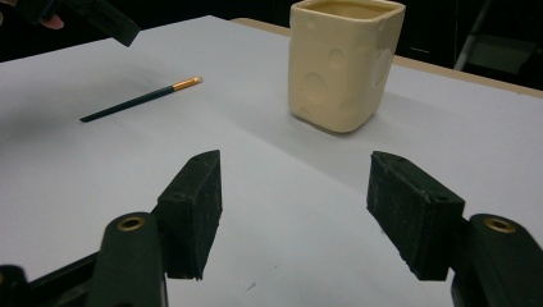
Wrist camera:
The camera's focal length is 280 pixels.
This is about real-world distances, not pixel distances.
the spot at pixel (x=170, y=261) / the spot at pixel (x=159, y=41) distance ... 525 mm.
depth at the spot at pixel (x=110, y=127) ... 293 mm.
nearer to lens (the spot at pixel (x=131, y=92) / the spot at pixel (x=170, y=261)) ... The spot at pixel (x=170, y=261).
